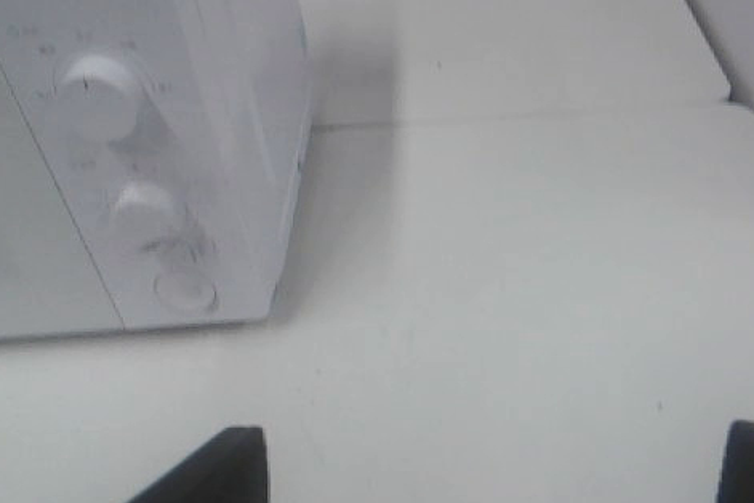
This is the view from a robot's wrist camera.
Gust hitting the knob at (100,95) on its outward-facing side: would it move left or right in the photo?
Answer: right
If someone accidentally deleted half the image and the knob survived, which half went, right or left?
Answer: right
